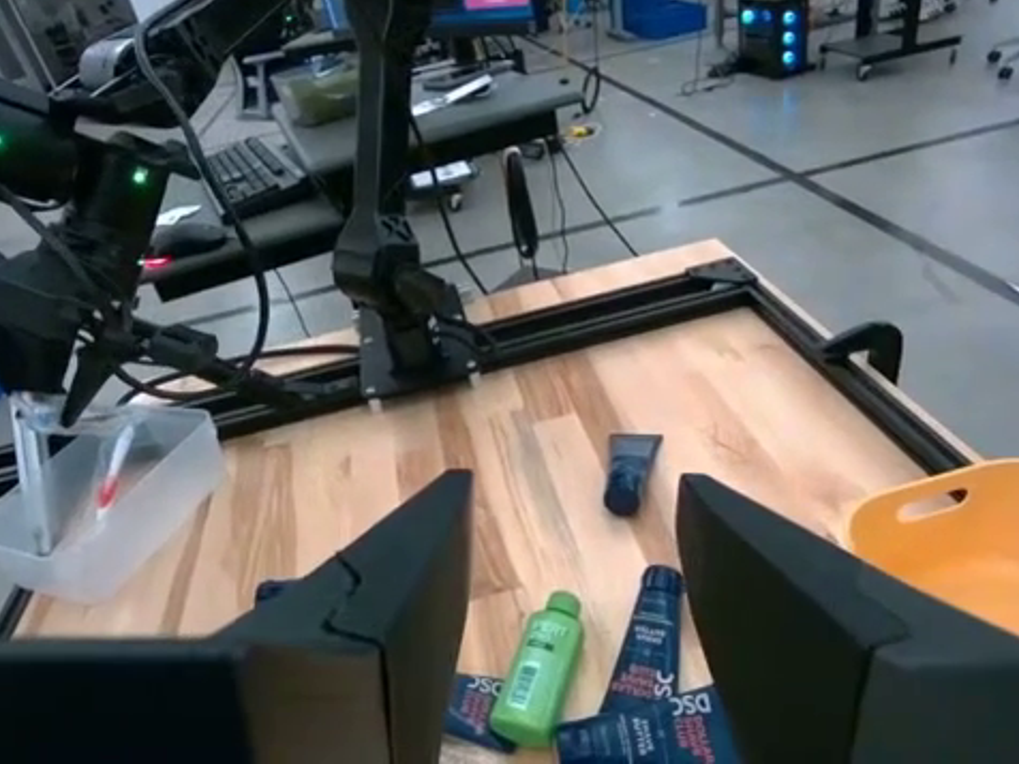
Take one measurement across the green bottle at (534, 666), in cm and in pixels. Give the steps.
Physical size: about 3.6 cm
Endpoints: (514, 660), (572, 677)
Size in pixels = sqrt((572 - 514)^2 + (677 - 660)^2) = 60 px
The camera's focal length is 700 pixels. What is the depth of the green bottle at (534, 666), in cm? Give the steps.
Distance from the camera = focal length * physical size / size in pixels = 700 * 3.6 / 60 = 42.0 cm
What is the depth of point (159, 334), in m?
0.507
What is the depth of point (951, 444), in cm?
52.2
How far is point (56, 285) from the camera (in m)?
0.467
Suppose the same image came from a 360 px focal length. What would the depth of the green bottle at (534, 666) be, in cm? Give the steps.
Distance from the camera = focal length * physical size / size in pixels = 360 * 3.6 / 60 = 21.6 cm
